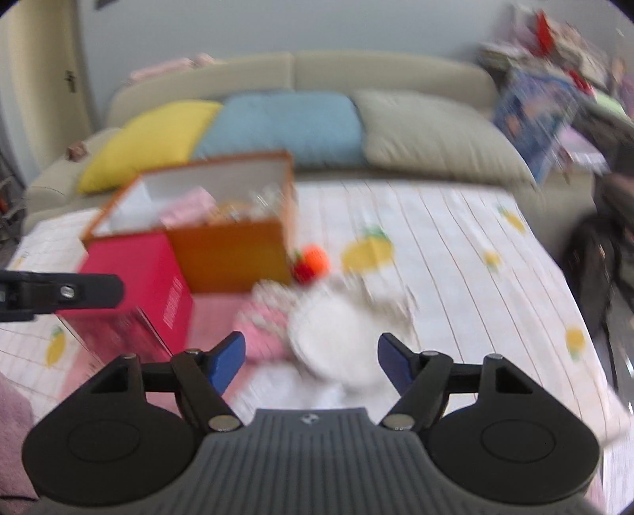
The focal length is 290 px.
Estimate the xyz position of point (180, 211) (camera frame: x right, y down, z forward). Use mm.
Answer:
(-200, -85, 418)

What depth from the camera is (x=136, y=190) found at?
0.460m

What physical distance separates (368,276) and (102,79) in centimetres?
182.3

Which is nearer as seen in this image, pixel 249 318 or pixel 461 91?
pixel 249 318

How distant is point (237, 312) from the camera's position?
365 millimetres

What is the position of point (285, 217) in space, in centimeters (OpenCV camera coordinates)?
(-3.0, -5.6, 32.8)

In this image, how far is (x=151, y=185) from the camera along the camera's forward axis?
0.484 meters

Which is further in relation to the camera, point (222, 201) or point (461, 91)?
point (461, 91)

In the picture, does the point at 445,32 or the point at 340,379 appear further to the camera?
the point at 445,32

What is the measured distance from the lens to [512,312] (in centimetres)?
33.6

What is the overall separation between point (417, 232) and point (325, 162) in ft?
0.903

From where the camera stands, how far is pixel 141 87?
42.39 inches

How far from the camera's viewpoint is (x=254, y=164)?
18.55 inches

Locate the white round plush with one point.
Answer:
(333, 337)

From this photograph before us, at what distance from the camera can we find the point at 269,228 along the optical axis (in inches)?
12.27

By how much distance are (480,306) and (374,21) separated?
1.363 metres

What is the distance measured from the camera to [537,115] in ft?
1.880

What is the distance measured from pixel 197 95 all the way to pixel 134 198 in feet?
3.019
